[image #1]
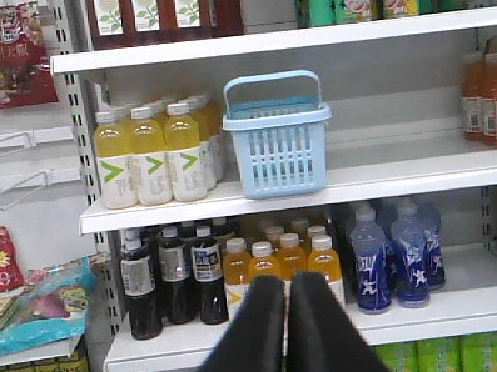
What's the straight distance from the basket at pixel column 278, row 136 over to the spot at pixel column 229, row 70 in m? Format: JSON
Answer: {"value_m": 0.4}
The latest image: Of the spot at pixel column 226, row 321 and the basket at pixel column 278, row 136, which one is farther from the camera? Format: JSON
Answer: {"value": "spot at pixel column 226, row 321"}
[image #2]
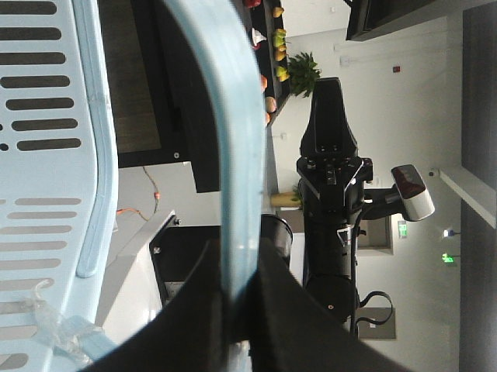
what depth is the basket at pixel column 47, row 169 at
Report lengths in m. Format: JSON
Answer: {"value_m": 0.3}
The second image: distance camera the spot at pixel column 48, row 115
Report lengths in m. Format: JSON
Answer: {"value_m": 0.3}
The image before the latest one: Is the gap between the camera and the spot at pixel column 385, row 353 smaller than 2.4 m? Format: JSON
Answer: {"value": true}
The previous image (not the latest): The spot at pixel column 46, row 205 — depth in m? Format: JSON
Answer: {"value_m": 1.5}
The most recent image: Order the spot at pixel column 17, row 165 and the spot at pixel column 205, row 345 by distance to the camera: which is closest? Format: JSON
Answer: {"value": "spot at pixel column 205, row 345"}
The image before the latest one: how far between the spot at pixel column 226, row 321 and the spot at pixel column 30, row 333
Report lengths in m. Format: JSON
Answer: {"value_m": 0.4}
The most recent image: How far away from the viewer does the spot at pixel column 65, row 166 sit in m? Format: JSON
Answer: {"value_m": 0.3}
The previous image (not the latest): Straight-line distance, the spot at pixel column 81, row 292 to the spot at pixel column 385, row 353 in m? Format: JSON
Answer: {"value_m": 0.7}
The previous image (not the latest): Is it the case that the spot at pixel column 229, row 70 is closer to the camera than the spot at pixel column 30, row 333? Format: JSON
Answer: {"value": false}
